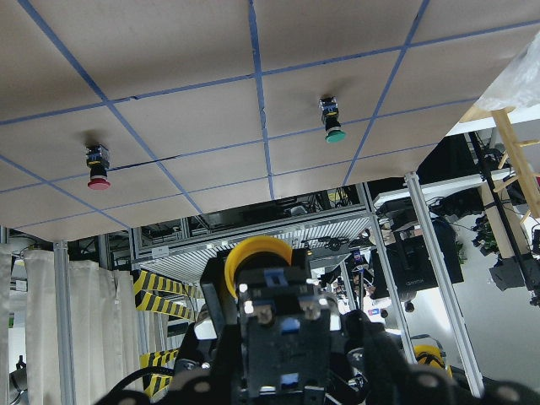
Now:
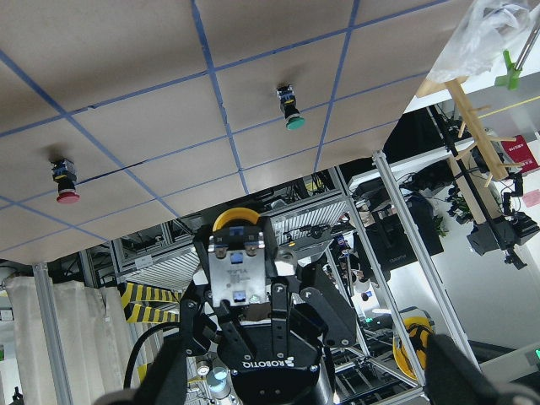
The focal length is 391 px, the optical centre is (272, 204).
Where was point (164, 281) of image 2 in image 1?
[177, 273]
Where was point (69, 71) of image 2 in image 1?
[118, 60]
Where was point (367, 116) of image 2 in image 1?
[407, 136]
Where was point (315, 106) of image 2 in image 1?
[357, 121]
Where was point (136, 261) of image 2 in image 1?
[153, 250]
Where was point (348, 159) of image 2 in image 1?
[379, 176]
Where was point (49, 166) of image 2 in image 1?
[84, 151]
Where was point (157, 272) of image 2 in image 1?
[171, 263]
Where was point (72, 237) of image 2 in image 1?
[96, 220]
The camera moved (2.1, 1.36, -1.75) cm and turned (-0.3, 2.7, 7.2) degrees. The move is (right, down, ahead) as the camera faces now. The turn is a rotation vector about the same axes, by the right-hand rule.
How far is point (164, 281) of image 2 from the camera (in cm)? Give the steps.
Match in image 1: (177, 273)
Lens distortion: small
Corrected for the turn = (177, 273) rotated by (0.3, -2.7, -7.2) degrees = (167, 284)
Parallax in x = 167 - 164 = 3 px, too small to triangulate
Depth ≈ 240.3 cm
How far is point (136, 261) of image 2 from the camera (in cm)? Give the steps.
Match in image 1: (153, 250)
Lens distortion: small
Corrected for the turn = (153, 250) rotated by (0.3, -2.7, -7.2) degrees = (139, 265)
Parallax in y = 265 - 261 = 4 px, too small to triangulate
Depth ≈ 188.7 cm
